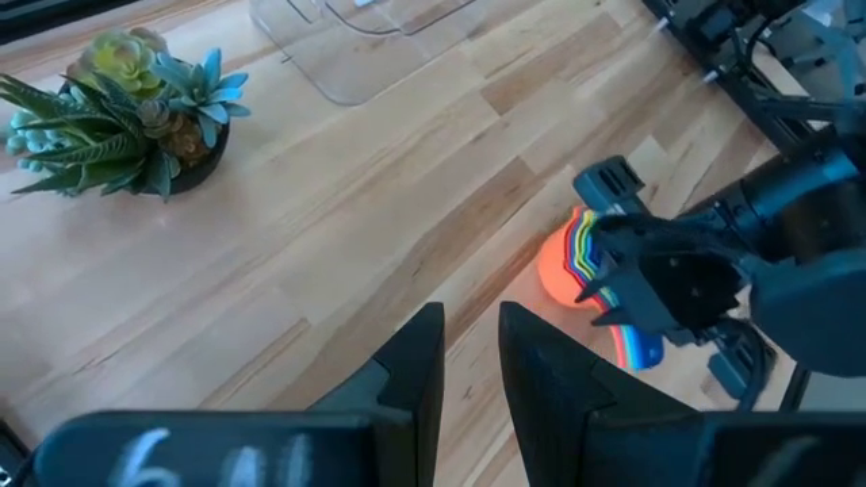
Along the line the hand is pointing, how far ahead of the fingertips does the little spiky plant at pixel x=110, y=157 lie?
Around 6.2 in to go.
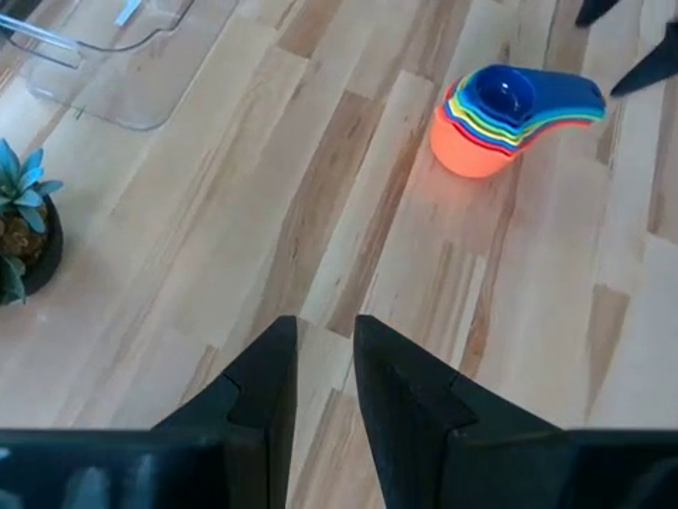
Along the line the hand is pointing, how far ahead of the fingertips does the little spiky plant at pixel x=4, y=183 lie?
Around 7.6 in to go.
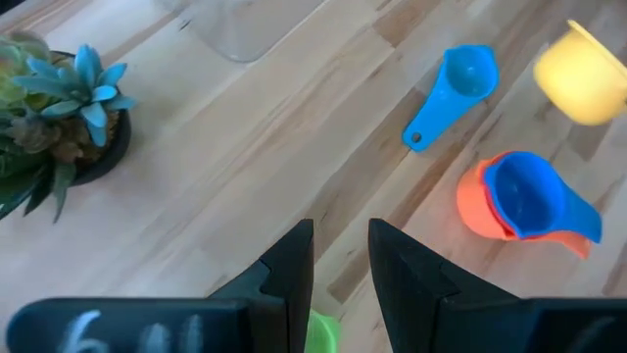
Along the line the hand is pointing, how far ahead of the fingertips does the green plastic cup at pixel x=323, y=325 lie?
Around 4.1 in to go.
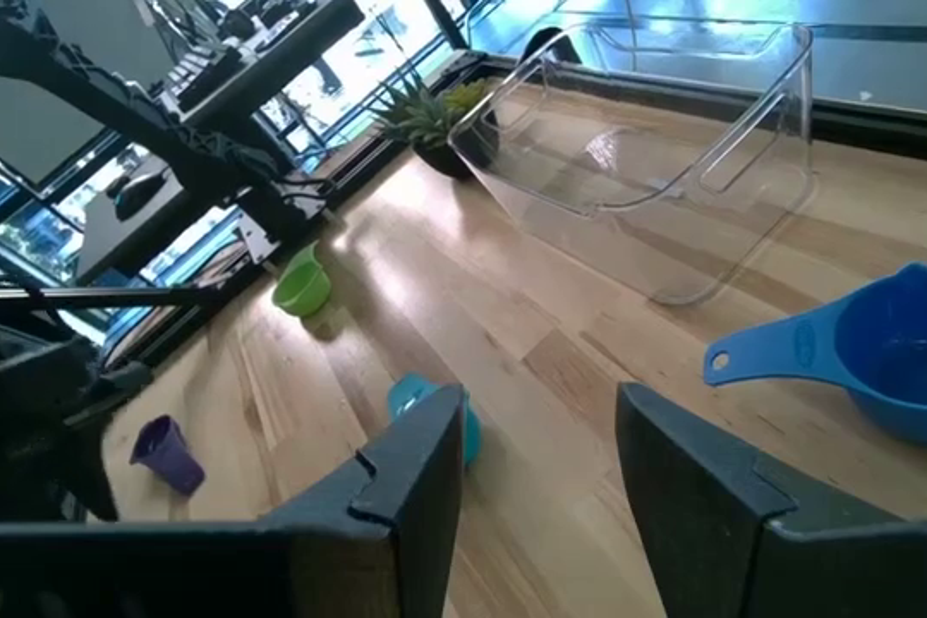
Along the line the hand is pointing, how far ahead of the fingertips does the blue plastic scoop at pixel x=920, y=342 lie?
Around 6.4 in to go.
